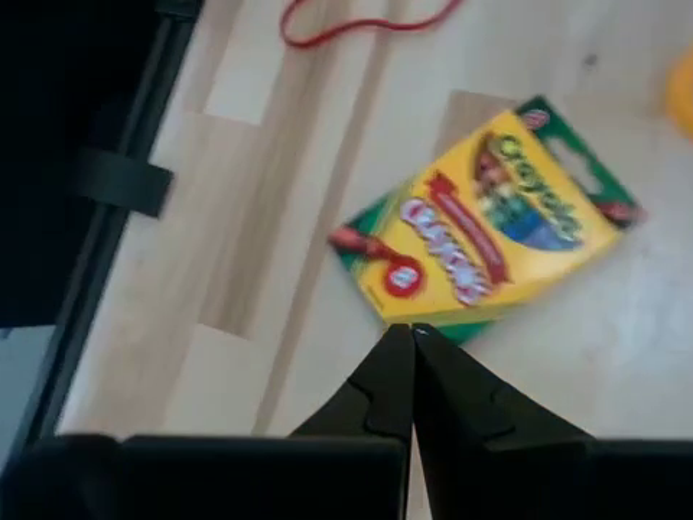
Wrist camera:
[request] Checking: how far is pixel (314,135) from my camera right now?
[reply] 0.228 meters.
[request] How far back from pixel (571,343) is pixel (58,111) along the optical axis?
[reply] 0.079 meters.
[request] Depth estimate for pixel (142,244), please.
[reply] 0.240 meters.
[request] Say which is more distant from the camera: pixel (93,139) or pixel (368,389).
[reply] Pixel (93,139).
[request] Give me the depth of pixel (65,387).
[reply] 0.237 meters.
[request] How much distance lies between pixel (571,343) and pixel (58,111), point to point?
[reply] 0.290 meters.
